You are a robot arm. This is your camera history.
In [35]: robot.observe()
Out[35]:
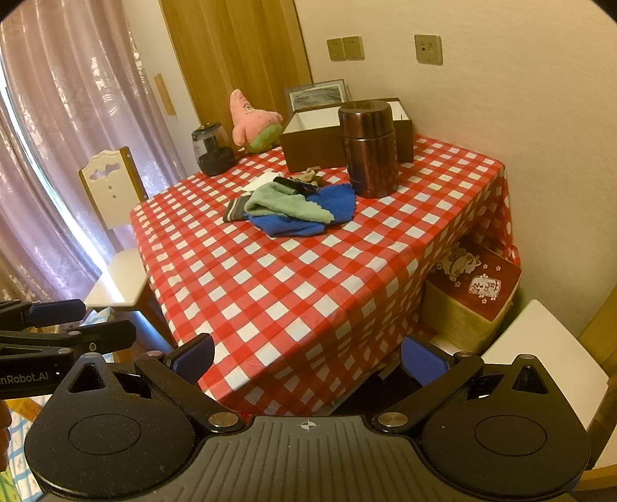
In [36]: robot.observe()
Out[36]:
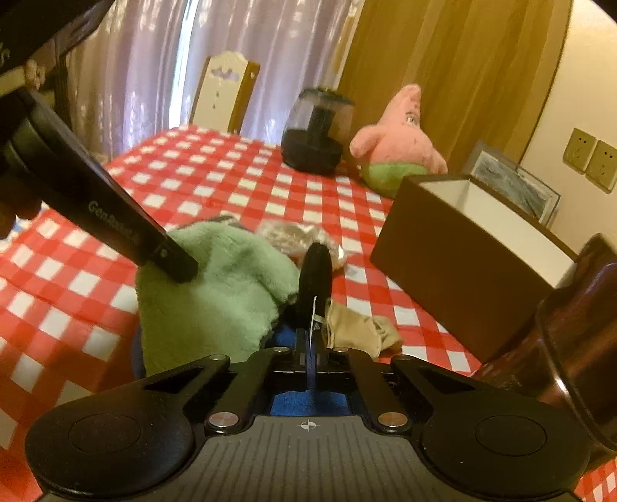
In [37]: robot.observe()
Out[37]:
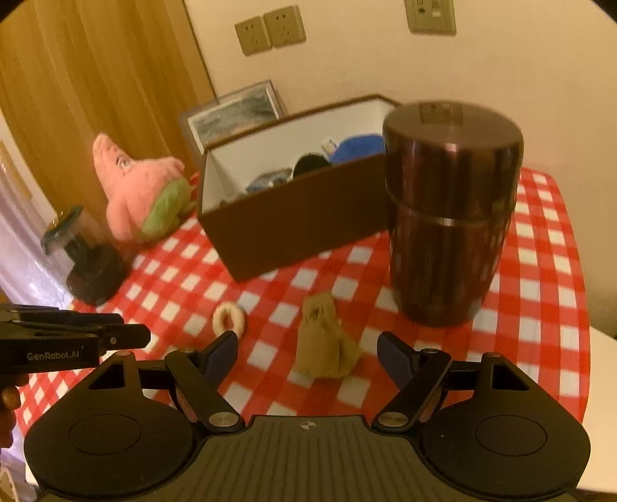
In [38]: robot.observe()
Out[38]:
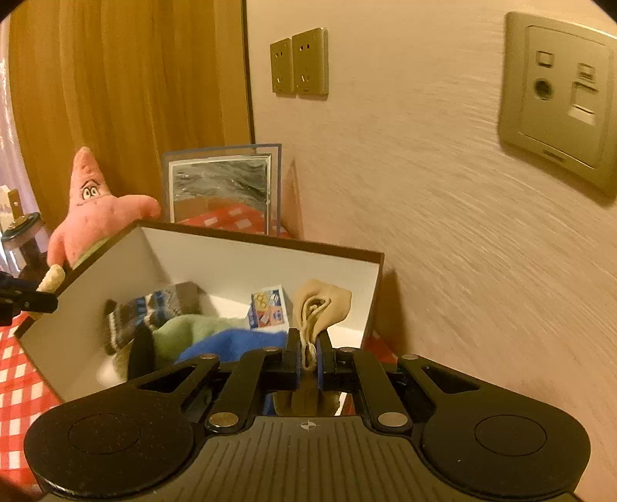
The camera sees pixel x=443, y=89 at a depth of 6.2 in.
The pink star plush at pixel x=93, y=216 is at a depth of 14.5 in.
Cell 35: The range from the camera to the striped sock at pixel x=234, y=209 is 25.6 in.
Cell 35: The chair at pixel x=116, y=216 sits 47.0 in from the camera.
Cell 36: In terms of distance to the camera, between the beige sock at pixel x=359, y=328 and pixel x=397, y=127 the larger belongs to pixel x=397, y=127.
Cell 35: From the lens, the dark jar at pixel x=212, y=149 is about 32.9 in away.
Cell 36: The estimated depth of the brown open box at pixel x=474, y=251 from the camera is 9.5 in.
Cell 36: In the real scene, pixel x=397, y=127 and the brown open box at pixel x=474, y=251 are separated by 13.2 in, point to point.
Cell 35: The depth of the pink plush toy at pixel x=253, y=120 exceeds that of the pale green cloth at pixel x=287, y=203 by 11.1 in.
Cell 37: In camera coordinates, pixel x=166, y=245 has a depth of 18.8 in.
